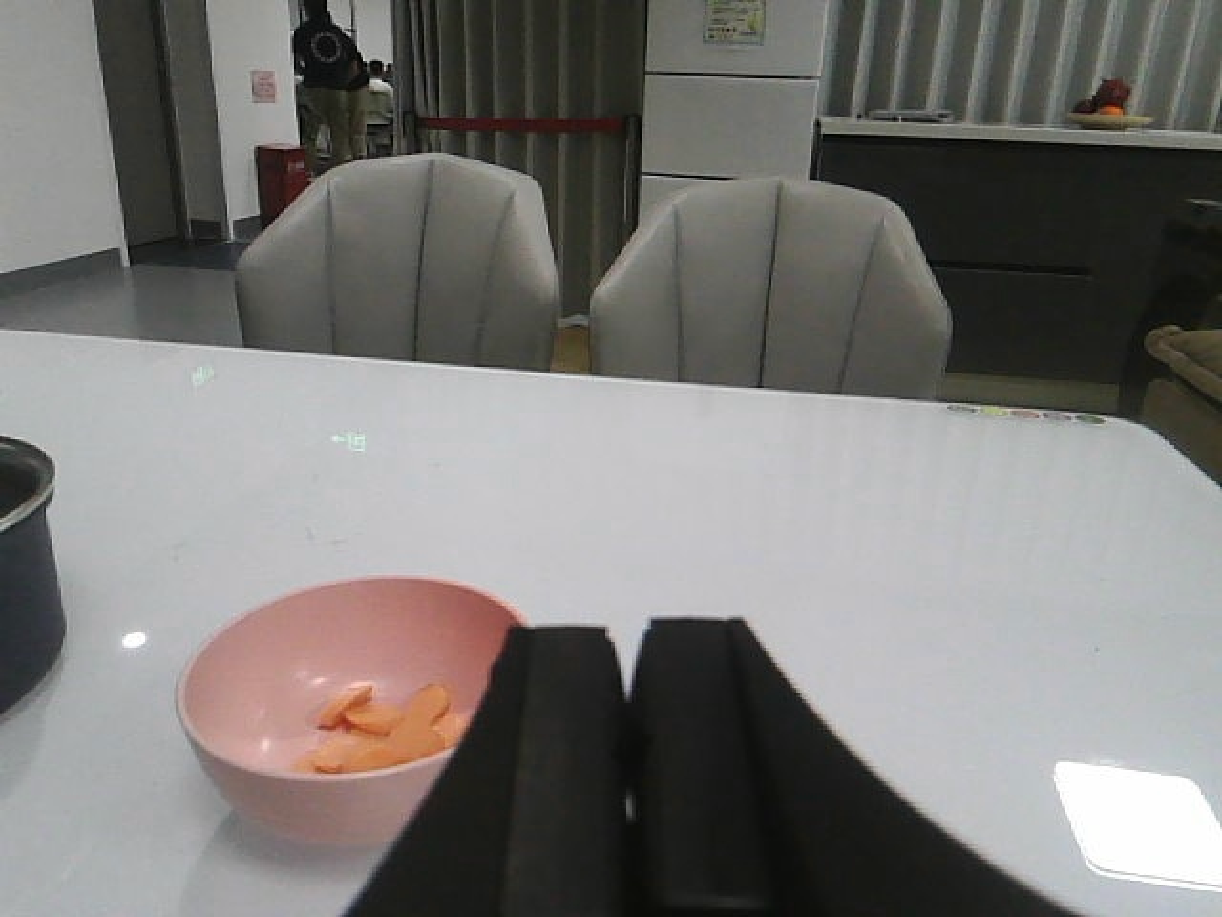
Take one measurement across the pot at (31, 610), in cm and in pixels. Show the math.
Physical size ≈ 12.1 cm
Edge pixels: (32, 446), (32, 688)
Size in the image = 688 - 446 = 242 px
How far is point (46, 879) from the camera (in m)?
0.336
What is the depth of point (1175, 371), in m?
1.486
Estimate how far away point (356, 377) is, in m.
0.912
